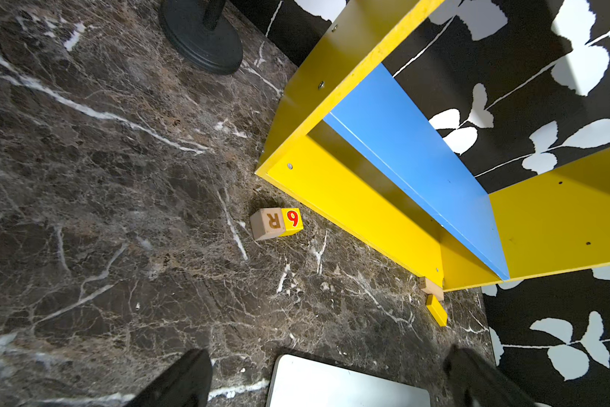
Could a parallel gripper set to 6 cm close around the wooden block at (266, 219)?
yes
